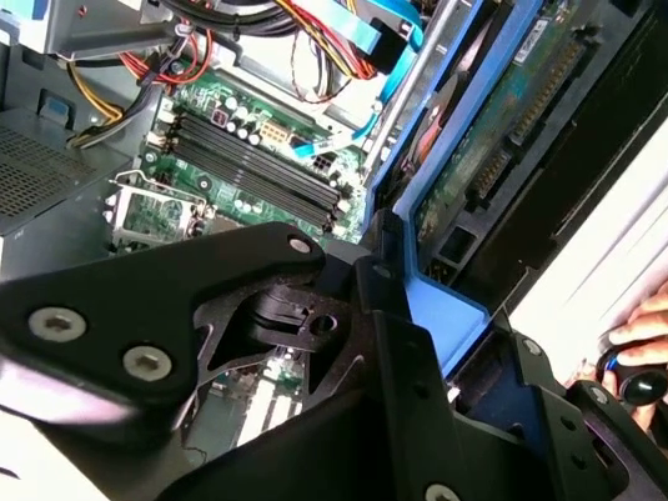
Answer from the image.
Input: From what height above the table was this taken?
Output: 39.6 centimetres
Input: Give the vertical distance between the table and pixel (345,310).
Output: 30.3 centimetres
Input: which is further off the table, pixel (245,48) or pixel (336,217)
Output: pixel (336,217)
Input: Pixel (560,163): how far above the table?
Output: 27.7 centimetres
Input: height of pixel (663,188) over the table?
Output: 0.0 centimetres
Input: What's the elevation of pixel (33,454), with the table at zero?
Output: 35.2 centimetres
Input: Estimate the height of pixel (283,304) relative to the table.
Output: 30.7 centimetres
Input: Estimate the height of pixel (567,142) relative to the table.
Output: 27.7 centimetres
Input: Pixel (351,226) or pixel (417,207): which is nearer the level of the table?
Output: pixel (351,226)
